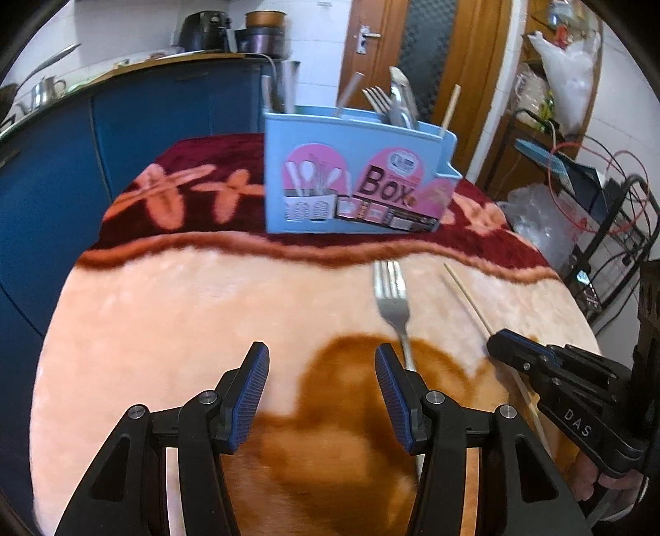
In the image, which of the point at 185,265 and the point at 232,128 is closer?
the point at 185,265

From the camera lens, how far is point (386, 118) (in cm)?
20.6

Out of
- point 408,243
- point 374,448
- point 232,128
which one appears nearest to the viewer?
point 374,448

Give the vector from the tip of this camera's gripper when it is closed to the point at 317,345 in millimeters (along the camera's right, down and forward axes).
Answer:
(-4, 4, 22)

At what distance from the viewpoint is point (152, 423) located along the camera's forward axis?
62mm

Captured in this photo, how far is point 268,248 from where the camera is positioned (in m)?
0.201

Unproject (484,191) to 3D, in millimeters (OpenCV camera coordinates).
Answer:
(449, -253, 581)

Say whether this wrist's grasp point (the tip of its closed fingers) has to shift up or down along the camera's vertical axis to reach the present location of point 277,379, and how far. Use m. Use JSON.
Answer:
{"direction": "down", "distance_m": 0.020}

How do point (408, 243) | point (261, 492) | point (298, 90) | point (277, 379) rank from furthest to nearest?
point (298, 90) → point (408, 243) → point (277, 379) → point (261, 492)

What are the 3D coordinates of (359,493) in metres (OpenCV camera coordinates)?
(0.018, 0.107, 0.095)

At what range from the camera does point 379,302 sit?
7.09 inches

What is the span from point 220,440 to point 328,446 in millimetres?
72

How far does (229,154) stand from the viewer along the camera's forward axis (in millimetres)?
337

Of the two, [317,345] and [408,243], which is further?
[408,243]

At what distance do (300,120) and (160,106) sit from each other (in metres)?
0.675

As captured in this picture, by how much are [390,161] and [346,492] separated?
0.741 feet

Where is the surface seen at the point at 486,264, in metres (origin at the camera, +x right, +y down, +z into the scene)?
(0.171, -0.019, 0.231)

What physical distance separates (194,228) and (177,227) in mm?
20

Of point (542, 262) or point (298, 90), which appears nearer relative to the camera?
point (542, 262)

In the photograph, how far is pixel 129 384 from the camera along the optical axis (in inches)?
4.41

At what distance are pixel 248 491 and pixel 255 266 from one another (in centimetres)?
15.0

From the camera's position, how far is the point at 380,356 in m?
0.109

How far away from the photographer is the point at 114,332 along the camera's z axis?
131 mm

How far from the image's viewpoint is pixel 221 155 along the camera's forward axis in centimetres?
33.5

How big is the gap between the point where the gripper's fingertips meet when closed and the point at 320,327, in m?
0.031

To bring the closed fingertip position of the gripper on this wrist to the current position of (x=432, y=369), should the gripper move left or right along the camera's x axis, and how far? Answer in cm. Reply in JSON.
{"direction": "right", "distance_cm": 7.0}

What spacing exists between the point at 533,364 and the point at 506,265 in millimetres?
160
